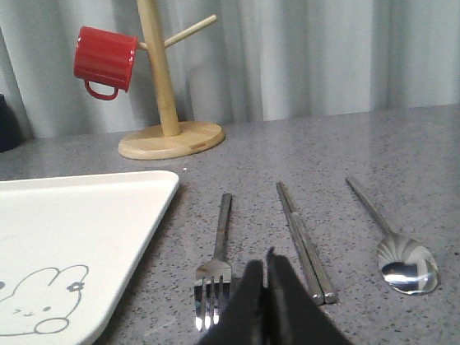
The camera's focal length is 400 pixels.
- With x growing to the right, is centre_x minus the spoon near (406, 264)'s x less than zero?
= yes
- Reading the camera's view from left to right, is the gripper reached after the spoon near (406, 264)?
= no
